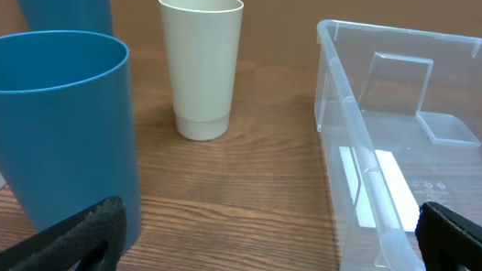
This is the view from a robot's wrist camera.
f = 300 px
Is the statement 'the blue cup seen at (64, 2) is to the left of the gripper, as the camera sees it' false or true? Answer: true
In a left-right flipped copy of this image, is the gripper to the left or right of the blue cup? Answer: left
